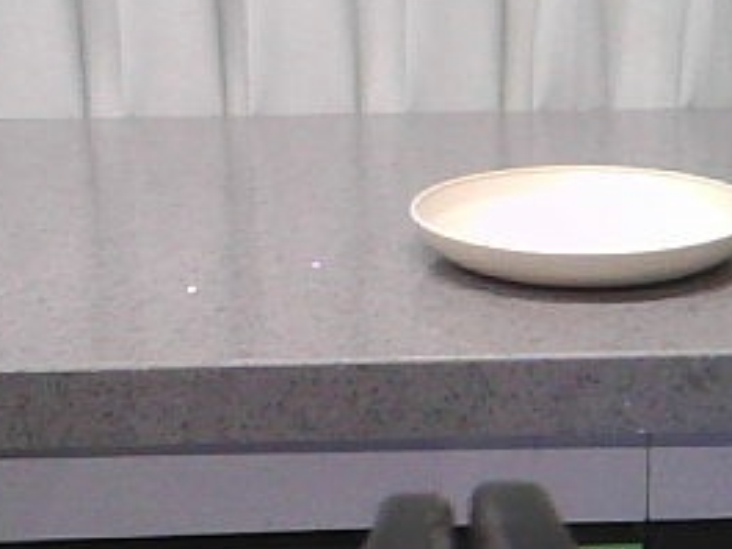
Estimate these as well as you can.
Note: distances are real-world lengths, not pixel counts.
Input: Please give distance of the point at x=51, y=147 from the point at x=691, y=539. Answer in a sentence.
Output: The 3D distance between the point at x=51, y=147 and the point at x=691, y=539 comes to 65.2 centimeters.
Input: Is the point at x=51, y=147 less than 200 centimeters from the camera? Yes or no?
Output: Yes.
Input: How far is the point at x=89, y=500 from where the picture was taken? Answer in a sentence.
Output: The camera sees the point at x=89, y=500 at a depth of 64.8 centimeters.
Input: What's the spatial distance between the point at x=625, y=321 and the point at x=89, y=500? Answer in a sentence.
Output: Taking depth into account, the point at x=625, y=321 and the point at x=89, y=500 are 26.4 centimeters apart.
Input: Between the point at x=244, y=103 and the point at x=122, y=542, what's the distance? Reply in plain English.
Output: Straight-line distance, the point at x=244, y=103 to the point at x=122, y=542: 64.6 centimeters.
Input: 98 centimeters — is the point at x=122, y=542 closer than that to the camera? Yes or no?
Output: Yes.
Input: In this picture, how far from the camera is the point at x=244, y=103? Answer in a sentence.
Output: The point at x=244, y=103 lies at roughly 123.8 centimeters from the camera.
